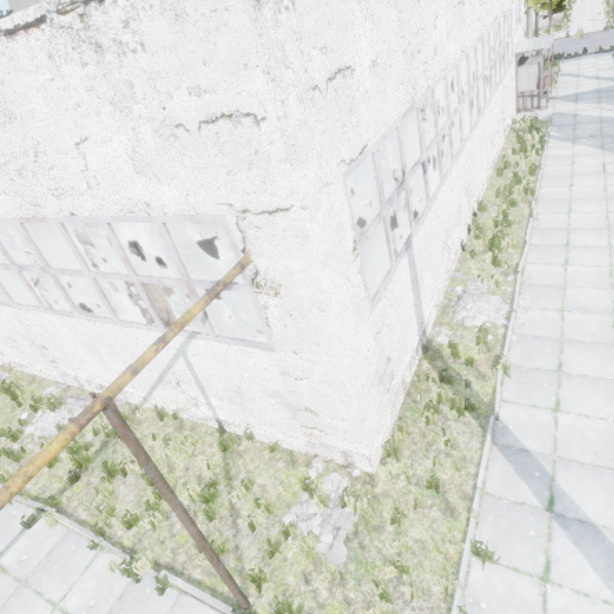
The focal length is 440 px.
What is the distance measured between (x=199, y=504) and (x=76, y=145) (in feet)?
21.5

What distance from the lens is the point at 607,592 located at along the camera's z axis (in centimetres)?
596

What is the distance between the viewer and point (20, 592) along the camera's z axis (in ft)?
26.8

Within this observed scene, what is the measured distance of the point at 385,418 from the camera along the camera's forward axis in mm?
8423

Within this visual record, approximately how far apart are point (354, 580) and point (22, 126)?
27.7 ft

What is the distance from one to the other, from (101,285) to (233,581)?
5.66m

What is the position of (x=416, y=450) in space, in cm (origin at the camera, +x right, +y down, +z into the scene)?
(204, 261, 832)

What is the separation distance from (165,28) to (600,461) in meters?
8.78

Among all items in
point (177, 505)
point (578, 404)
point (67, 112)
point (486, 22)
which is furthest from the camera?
point (486, 22)

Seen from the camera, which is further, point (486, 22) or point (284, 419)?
point (486, 22)

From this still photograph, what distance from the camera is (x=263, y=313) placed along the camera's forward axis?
6776 millimetres

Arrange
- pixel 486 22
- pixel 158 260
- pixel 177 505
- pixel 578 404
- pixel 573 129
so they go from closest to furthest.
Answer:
pixel 177 505, pixel 578 404, pixel 486 22, pixel 158 260, pixel 573 129

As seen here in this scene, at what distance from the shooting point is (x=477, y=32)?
13.0 meters

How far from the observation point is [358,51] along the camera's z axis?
6132 mm

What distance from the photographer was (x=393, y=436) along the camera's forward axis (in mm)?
8459

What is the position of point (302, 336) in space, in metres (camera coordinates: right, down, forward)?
(-0.06, 0.42, 6.70)

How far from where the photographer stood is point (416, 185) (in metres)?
17.7

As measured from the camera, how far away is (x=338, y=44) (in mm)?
5600

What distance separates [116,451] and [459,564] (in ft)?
24.3

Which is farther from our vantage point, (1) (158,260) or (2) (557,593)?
(1) (158,260)

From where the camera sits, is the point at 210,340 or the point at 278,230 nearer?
the point at 278,230

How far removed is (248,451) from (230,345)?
2760 mm

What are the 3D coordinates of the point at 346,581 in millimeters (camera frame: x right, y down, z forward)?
(602, 4065, 6913)
